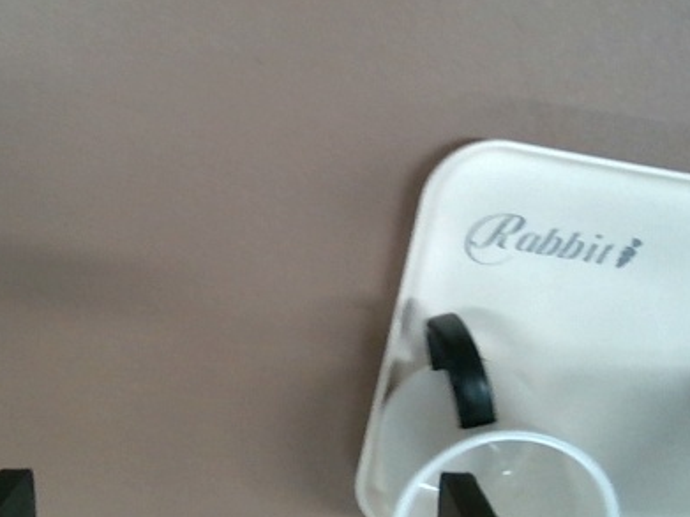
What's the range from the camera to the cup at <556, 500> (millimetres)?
339 mm
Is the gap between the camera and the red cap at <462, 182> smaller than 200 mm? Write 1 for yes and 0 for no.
I'd need a view that shows the red cap, and this one doesn't.
